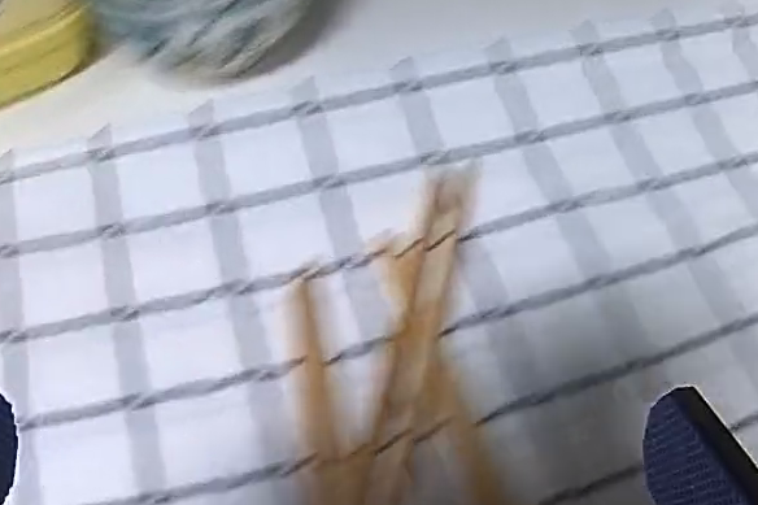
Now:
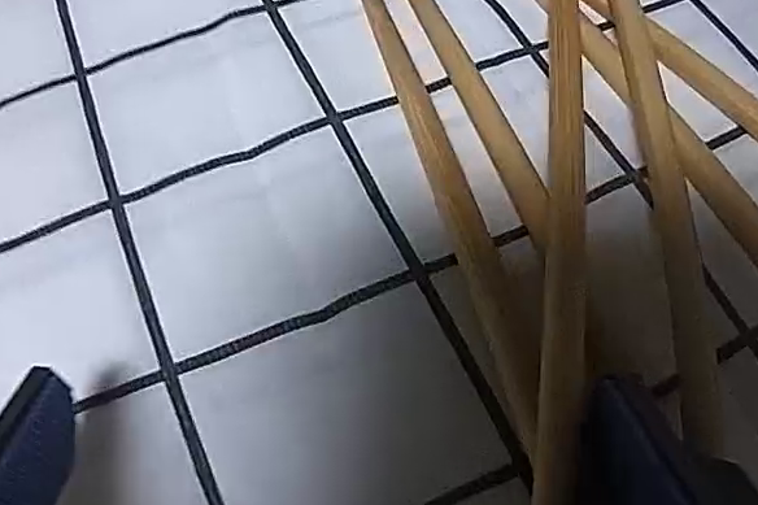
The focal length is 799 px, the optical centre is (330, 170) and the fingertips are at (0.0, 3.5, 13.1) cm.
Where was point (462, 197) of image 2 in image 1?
[312, 439]
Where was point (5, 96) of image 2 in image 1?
[76, 321]
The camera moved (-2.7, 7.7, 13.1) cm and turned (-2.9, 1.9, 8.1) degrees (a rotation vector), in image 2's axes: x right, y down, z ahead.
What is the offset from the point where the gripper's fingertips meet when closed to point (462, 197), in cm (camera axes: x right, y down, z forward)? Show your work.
In image 1: (312, 439)
Lens distortion: too large to triangulate
Estimated depth: about 14.6 cm
Right of the camera = (x - centre x) * depth / focal length = (462 - 330) * 14.6 / 799 = 2.4 cm
Down from the camera = (y - centre y) * depth / focal length = (197 - 170) * 14.6 / 799 = 0.5 cm
From the fingertips = (right, down, depth) - fingertips = (2.4, 0.5, 14.6) - (0.0, 3.5, 13.1) = (2.4, -3.0, 1.5) cm
Between the fingers? no
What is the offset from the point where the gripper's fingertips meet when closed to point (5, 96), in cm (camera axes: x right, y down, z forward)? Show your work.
In image 1: (76, 321)
Lens distortion: too large to triangulate
Estimated depth: about 17.5 cm
Right of the camera: about -7.6 cm
Down from the camera: about -1.7 cm
From the fingertips = (right, down, depth) - fingertips = (-7.6, -1.7, 17.5) - (0.0, 3.5, 13.1) = (-7.6, -5.2, 4.4) cm
Between the fingers? no
